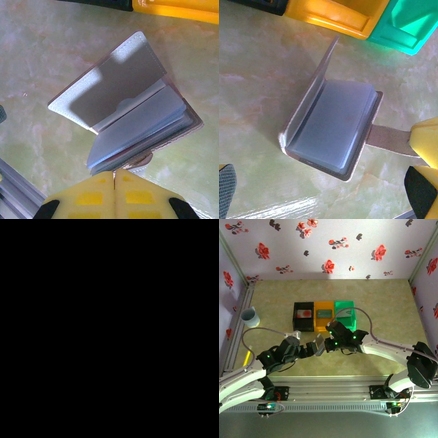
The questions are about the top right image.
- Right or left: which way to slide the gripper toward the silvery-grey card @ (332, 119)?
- Right
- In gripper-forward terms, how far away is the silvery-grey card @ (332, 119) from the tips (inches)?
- About 3.4 inches
